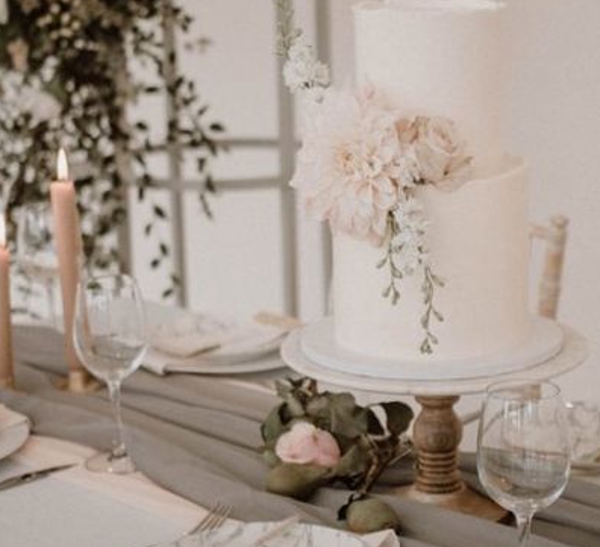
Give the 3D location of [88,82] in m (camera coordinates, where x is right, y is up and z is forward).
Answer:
(-0.48, 0.43, 3.48)

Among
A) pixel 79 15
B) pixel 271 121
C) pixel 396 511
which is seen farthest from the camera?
pixel 271 121

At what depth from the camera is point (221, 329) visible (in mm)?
2357

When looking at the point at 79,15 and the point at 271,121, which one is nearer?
the point at 79,15

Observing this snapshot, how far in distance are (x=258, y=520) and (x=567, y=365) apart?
375 mm

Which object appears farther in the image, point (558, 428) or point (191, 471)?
point (191, 471)

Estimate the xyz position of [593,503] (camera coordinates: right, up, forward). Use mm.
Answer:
(320, -251, 1663)

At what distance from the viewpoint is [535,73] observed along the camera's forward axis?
12.0 ft

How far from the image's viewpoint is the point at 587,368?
12.0 feet

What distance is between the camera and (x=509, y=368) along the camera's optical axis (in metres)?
1.64

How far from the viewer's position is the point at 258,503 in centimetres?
167

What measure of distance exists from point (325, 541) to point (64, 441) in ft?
1.82

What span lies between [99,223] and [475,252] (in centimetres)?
210

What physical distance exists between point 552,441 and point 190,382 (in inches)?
35.5

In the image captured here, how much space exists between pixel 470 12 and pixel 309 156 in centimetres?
23

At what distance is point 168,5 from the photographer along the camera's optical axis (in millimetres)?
3456

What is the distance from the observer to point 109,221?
3622mm

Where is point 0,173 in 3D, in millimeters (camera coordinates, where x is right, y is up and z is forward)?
(-698, 234, 3619)

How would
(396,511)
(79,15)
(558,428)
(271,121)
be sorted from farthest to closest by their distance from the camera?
(271,121)
(79,15)
(396,511)
(558,428)

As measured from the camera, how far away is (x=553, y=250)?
2.52m

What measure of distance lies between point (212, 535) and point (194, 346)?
28.1 inches

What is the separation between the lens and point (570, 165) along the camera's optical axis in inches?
143

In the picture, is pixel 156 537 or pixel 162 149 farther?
pixel 162 149
